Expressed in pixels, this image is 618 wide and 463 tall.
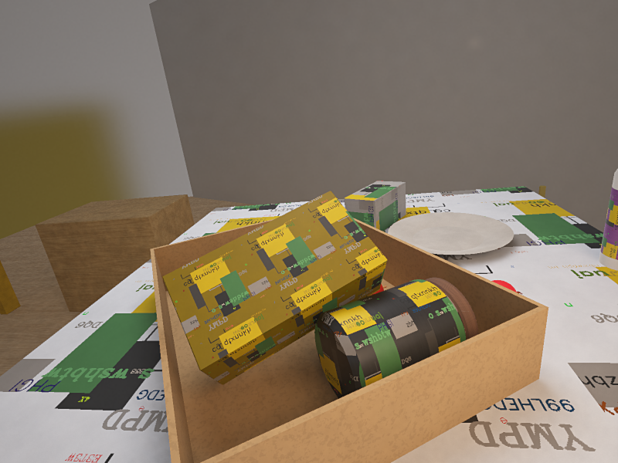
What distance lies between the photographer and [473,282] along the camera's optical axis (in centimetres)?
36.4

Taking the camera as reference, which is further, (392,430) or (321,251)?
(321,251)

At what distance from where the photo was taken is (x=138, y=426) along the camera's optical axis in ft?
1.07

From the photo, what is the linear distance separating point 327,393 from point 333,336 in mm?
75

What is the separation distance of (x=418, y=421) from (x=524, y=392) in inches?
4.52

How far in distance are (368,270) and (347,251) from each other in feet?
0.09

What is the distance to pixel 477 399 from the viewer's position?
293 millimetres

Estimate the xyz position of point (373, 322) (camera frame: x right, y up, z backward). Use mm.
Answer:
(52, -74, -291)

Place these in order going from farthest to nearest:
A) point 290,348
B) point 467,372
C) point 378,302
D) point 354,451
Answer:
1. point 290,348
2. point 378,302
3. point 467,372
4. point 354,451

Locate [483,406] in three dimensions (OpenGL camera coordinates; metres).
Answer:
(0.144, -0.145, -0.299)

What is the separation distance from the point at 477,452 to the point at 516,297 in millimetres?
132

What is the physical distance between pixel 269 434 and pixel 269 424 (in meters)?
0.10

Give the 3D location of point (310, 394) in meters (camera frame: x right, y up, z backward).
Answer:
(0.002, -0.151, -0.334)

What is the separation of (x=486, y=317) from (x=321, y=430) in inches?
8.52

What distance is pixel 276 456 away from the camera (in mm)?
219

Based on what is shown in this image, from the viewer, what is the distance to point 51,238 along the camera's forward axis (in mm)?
2261

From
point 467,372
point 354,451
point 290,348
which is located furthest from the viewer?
point 290,348

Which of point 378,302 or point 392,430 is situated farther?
point 378,302

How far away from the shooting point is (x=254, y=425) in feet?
1.01

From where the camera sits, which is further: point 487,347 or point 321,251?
point 321,251

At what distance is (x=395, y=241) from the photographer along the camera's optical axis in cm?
47.2

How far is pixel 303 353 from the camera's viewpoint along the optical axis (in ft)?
1.28

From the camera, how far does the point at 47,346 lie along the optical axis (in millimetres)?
463
